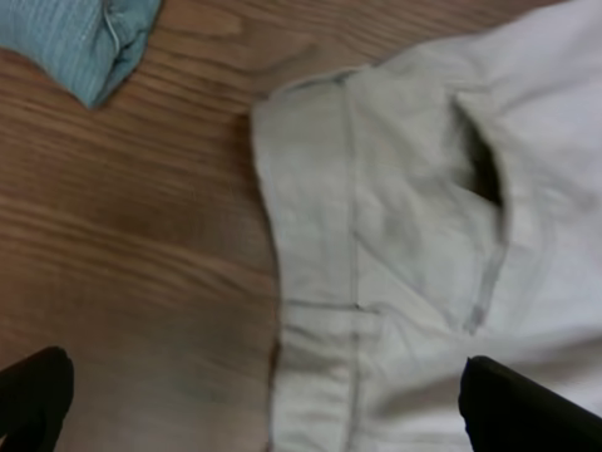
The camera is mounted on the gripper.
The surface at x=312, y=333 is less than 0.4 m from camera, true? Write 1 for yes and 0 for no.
1

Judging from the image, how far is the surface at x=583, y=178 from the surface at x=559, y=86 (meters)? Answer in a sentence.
The estimated distance from the surface at x=559, y=86 to the surface at x=583, y=178 is 0.051 m.

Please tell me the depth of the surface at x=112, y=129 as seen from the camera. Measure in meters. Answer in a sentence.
Judging by eye, the surface at x=112, y=129 is 0.205 m from the camera.

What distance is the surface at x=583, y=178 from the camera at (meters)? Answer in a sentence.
Looking through the camera, the surface at x=583, y=178 is about 0.229 m away.

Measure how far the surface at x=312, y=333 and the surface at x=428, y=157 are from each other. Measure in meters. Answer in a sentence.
The real-world distance between the surface at x=312, y=333 and the surface at x=428, y=157 is approximately 0.113 m.

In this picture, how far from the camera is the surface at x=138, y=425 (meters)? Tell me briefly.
The scene depth at the surface at x=138, y=425 is 0.222 m.

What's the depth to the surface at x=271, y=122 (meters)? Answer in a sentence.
Seen from the camera, the surface at x=271, y=122 lies at a depth of 0.208 m.

